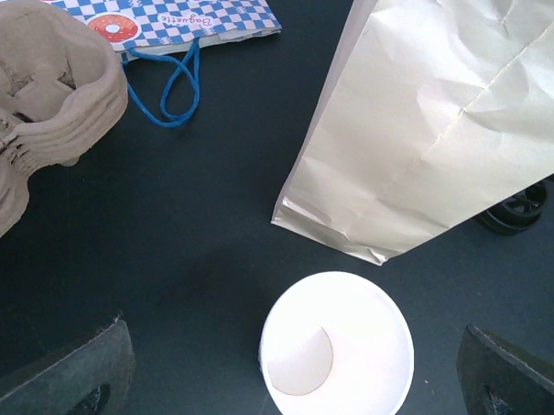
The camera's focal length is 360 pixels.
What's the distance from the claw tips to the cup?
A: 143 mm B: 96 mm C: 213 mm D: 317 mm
C: 213 mm
